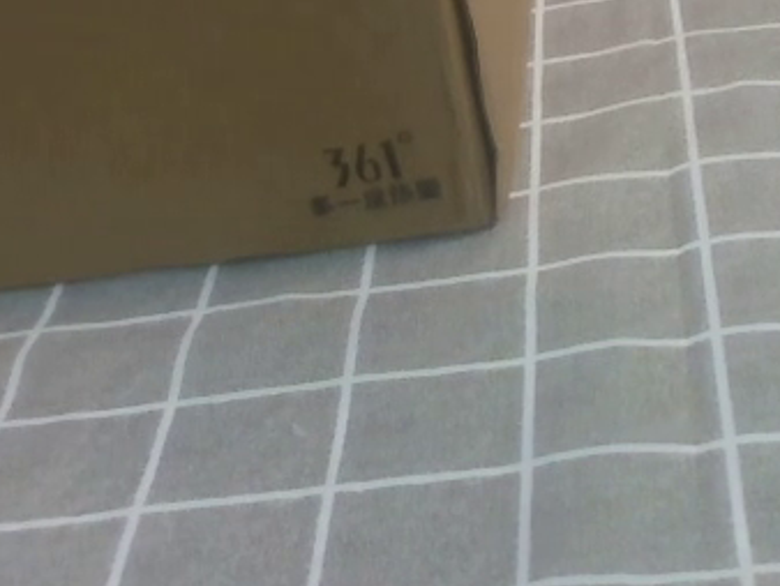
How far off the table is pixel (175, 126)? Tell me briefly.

Its height is 4.9 centimetres.

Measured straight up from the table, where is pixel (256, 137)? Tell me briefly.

Its height is 4.2 centimetres.

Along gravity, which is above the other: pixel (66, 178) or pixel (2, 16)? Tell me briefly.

Pixel (2, 16) is higher.

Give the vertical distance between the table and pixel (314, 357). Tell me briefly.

Its height is 0.0 centimetres.

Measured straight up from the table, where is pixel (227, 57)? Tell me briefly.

Its height is 6.7 centimetres.

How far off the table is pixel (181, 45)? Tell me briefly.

Its height is 7.2 centimetres.

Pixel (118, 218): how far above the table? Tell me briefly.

Its height is 2.1 centimetres.

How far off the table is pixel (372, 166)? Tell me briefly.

It's 2.8 centimetres up.

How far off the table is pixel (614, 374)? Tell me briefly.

Its height is 0.0 centimetres.

